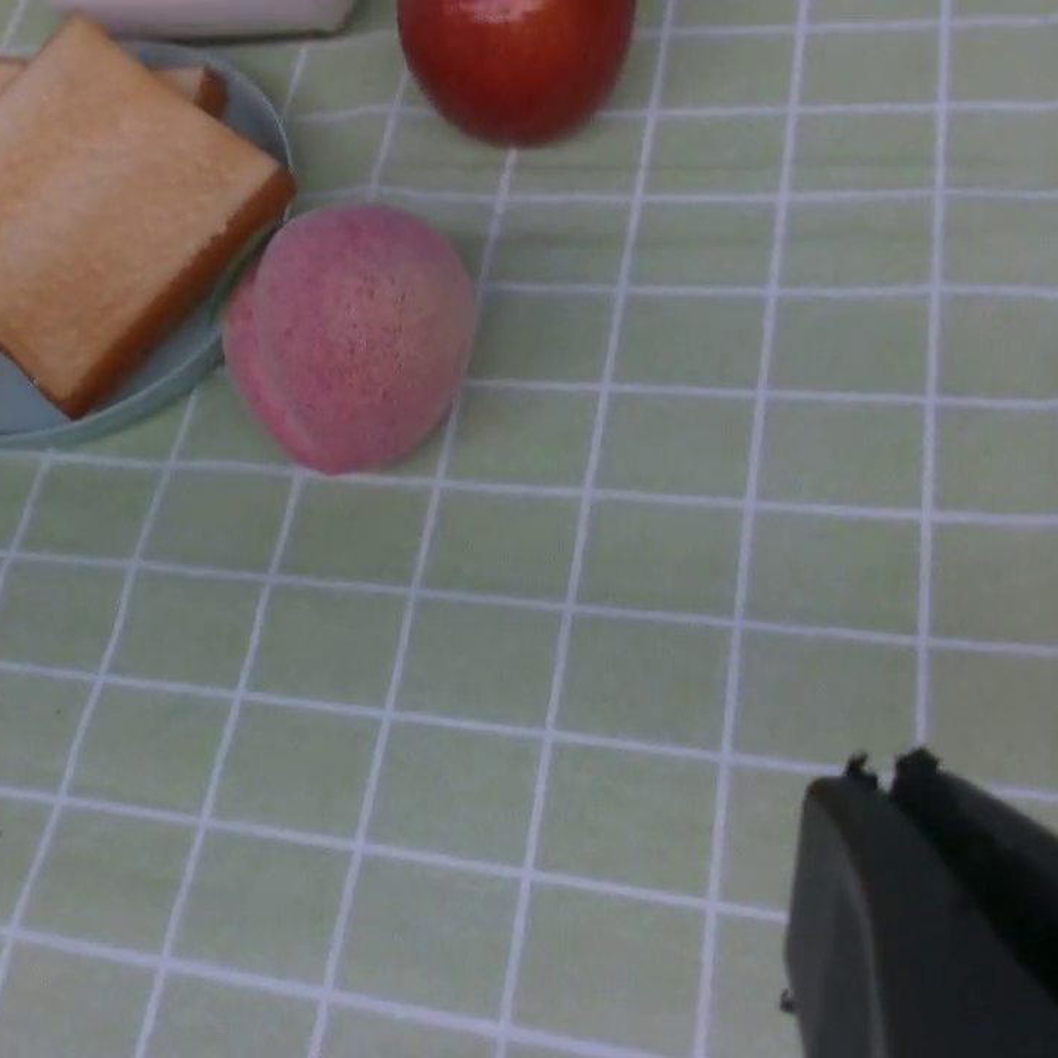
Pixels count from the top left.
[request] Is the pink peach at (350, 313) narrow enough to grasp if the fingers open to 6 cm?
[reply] No
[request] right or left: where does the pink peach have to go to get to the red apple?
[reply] Right
